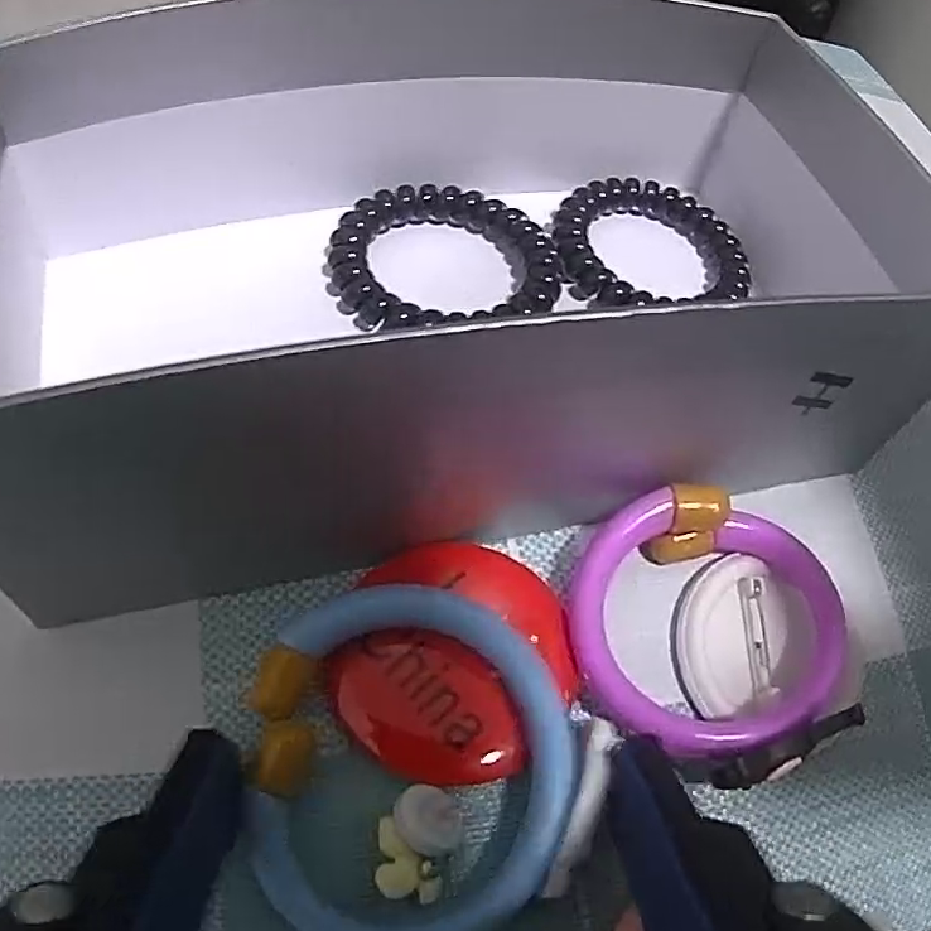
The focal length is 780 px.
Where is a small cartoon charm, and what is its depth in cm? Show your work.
Pixel: (423, 825)
Edges: (377, 838), (457, 848)
Apparent size = sqrt((457 - 377)**2 + (848 - 838)**2) = 81 px
Real size ~ 1.2 cm
Distance from the camera = focal length * real size / apparent size = 780 * 1.2 / 81 = 11.6 cm
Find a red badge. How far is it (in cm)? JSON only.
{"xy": [430, 712], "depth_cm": 12.4}
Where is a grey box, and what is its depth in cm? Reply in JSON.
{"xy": [129, 392], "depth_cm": 7.9}
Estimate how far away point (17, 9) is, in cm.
91.6
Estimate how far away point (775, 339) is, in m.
0.10
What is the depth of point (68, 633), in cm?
12.9
